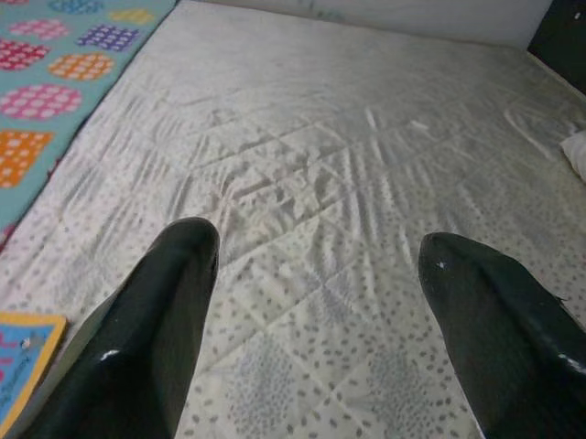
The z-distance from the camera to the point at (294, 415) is 35.4 centimeters.
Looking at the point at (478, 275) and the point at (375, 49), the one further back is the point at (375, 49).
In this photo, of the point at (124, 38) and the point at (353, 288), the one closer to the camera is the point at (353, 288).
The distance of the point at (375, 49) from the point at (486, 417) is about 116.6 centimeters.
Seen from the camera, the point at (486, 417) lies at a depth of 7.3 centimeters.
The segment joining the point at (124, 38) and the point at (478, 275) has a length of 101.7 centimeters.
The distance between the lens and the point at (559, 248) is 58.5 centimeters.
